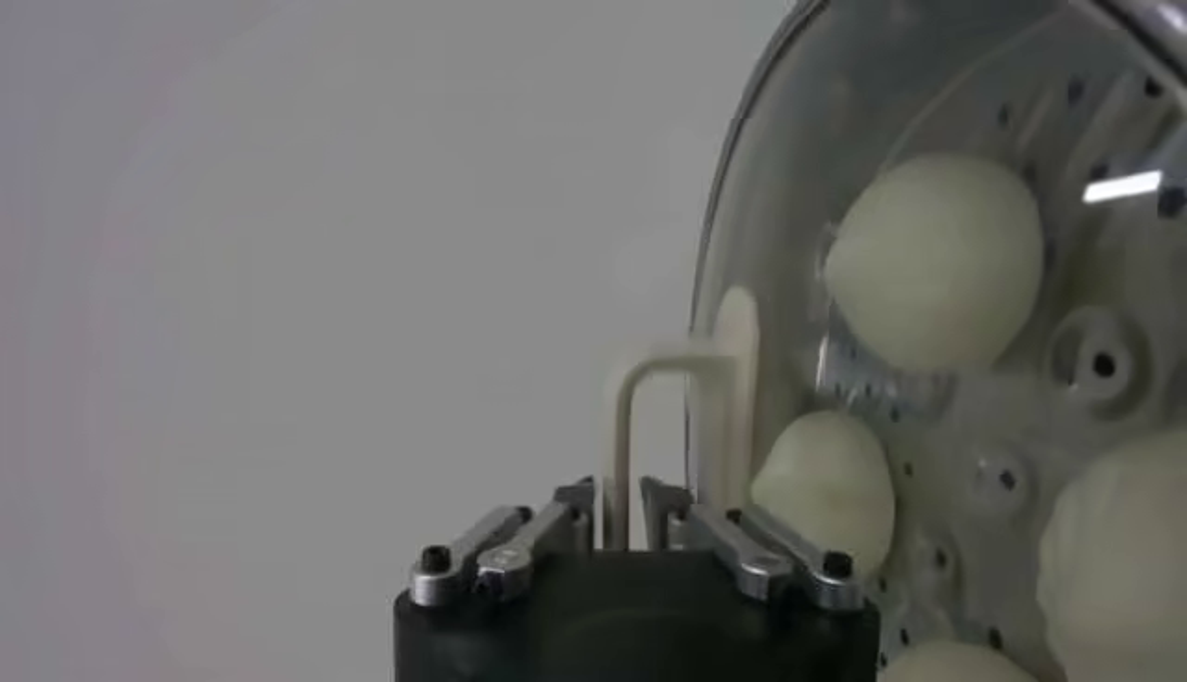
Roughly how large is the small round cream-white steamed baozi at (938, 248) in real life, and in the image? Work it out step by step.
Actual span ≈ 6.9 cm
Edge pixels: (908, 369), (962, 155)
Apparent span = √((962 - 908)² + (369 - 155)²) = 221 px
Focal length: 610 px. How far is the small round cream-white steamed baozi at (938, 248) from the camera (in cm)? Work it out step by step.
Distance from the camera = focal length × actual span / apparent span = 610 × 6.9 / 221 = 19.0 cm
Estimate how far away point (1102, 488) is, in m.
0.124
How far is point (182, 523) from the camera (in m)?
0.479
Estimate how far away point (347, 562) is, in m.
0.489
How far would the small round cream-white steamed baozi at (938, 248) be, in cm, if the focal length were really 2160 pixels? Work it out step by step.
Distance from the camera = focal length × actual span / apparent span = 2160 × 6.9 / 221 = 67.4 cm
